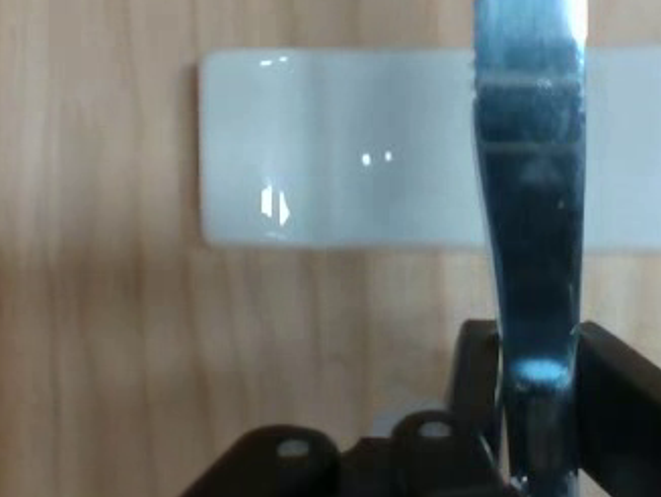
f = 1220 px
Q: Depth reading at point (199, 35)?
A: 28.4 centimetres
Q: What is the distance between the camera and point (224, 57)?
A: 26.2 centimetres
Q: Give the 3D distance separating point (534, 455) and the knife at (534, 120).
A: 5.3 centimetres
